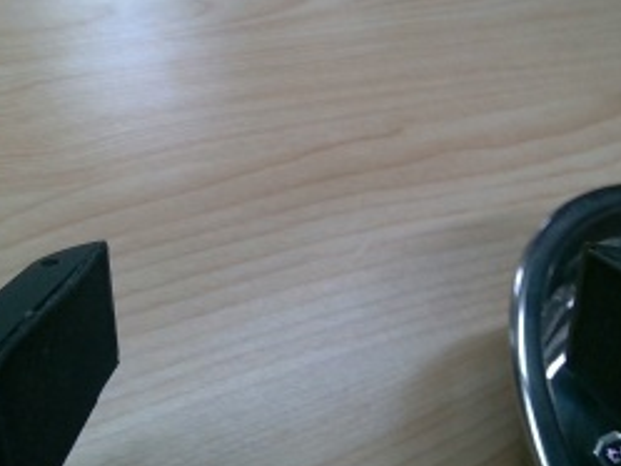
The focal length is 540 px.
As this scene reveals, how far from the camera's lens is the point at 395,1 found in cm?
27.9

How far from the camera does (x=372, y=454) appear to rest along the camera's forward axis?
14.0 cm

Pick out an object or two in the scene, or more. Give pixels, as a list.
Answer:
- bowl (564, 250)

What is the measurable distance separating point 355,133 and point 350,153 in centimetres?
1.2

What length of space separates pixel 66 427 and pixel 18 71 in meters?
0.161

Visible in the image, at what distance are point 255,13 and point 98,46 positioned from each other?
73 millimetres

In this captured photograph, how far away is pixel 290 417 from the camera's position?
0.141 metres

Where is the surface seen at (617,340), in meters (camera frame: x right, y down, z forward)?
(0.048, 0.017, 0.085)

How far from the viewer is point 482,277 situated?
0.183 metres

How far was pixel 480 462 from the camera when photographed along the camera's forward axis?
0.145 metres

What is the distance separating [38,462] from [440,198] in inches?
6.35

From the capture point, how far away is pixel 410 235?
187mm

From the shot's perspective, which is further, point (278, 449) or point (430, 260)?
point (430, 260)

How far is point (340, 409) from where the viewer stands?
5.72 inches

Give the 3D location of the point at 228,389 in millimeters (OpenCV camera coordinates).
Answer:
(-22, 41, 141)

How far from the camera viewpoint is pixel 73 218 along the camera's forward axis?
6.35 inches

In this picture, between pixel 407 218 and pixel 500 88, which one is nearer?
pixel 407 218

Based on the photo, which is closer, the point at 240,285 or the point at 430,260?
the point at 240,285
